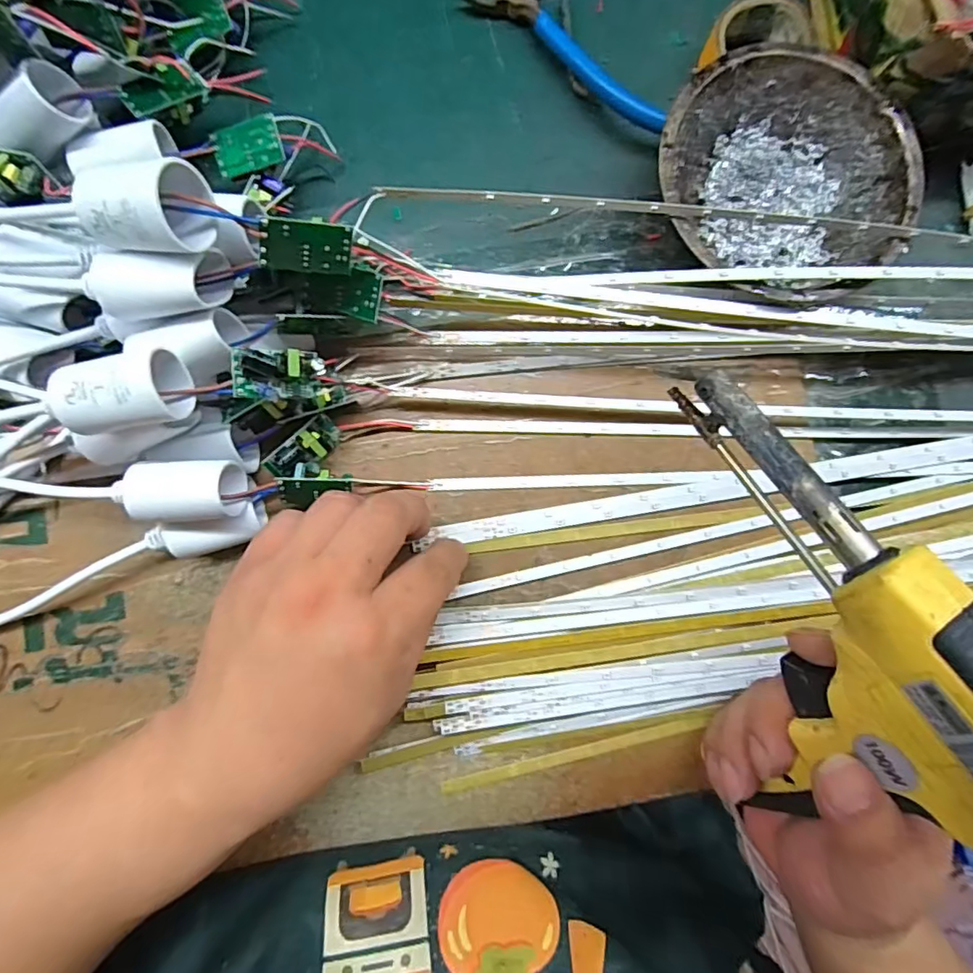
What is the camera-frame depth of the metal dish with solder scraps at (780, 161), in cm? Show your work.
Opposite edges: (657, 173), (924, 173)
Actual span across the view ≈ 13.7 cm
Apparent span = 924 - 657 = 267 px
Focal length ≈ 550 px
Depth = focal length × actual span / apparent span = 550 × 13.7 / 267 = 28.2 cm
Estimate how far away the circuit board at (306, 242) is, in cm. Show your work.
Opposite edges: (261, 242), (352, 251)
Actual span across the view ≈ 3.6 cm
Apparent span = √((352 - 261)² + (251 - 242)²) = 91 px
Depth = focal length × actual span / apparent span = 550 × 3.6 / 91 = 21.8 cm
